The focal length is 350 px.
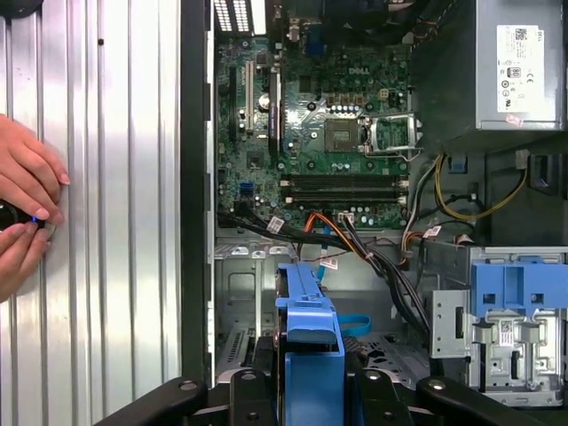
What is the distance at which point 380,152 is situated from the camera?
444mm

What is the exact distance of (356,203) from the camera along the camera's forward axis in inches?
17.60

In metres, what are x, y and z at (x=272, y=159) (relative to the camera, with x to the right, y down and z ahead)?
(-0.012, -0.075, 0.451)

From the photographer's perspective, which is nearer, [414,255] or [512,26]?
[512,26]

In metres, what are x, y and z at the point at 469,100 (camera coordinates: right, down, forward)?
(0.173, -0.109, 0.324)

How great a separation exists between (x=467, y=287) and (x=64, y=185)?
0.491 meters

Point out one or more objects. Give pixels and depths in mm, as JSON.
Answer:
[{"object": "disk", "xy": [311, 341], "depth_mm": 123}, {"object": "grey metal bays", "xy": [451, 323], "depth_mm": 310}]

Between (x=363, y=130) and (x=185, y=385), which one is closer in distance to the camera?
(x=185, y=385)

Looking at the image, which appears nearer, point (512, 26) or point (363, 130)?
point (512, 26)

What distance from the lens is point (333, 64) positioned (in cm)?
45.1

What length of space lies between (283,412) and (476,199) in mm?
436

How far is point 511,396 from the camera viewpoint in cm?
31.2

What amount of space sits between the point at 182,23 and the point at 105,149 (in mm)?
243

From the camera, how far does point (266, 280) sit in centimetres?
45.9

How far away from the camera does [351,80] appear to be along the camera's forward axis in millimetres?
451

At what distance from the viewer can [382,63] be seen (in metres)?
0.451

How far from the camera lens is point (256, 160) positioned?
1.471 feet

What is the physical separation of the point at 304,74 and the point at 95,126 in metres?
0.285
